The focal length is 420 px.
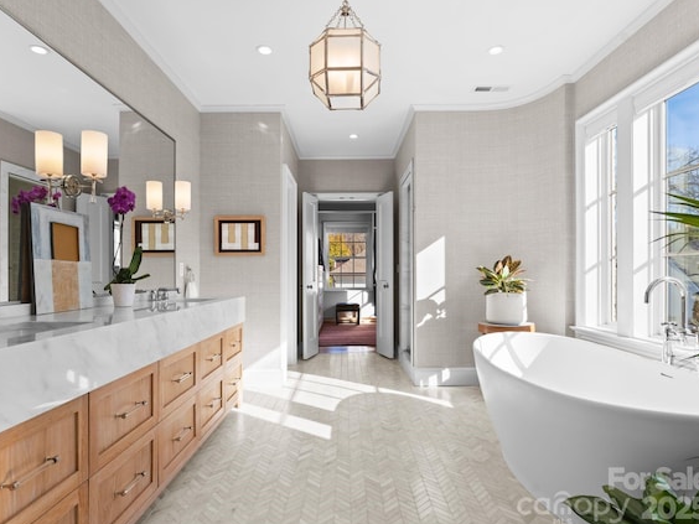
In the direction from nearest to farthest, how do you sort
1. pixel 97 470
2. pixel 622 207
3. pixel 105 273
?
pixel 97 470
pixel 105 273
pixel 622 207

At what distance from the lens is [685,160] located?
252cm

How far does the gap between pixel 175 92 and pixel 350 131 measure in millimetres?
1981

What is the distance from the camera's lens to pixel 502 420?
84.5 inches

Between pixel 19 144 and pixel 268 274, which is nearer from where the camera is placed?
pixel 19 144

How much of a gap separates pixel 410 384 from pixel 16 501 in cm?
338

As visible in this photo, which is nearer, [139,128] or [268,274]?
[139,128]

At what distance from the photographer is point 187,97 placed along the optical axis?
3675 mm

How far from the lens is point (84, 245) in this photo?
2251mm

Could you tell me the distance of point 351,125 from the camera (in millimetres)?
4586

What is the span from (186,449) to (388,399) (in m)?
1.84

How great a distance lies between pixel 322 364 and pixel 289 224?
1.68 meters

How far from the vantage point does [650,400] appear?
2.31 meters

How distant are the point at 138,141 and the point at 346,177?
3365 millimetres

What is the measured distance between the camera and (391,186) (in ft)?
19.0

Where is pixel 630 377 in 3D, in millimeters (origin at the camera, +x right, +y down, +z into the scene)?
(1600, 658, 2435)

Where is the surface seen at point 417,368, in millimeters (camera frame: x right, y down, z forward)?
(644, 1022, 4039)

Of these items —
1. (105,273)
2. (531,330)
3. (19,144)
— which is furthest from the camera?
(531,330)

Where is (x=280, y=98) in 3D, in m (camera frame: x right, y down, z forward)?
(-0.64, -1.51, 3.87)

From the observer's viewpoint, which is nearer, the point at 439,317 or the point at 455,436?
the point at 455,436

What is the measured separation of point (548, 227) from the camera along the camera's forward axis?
3.69 metres

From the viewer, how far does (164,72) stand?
320 centimetres

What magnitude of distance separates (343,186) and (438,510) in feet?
14.5
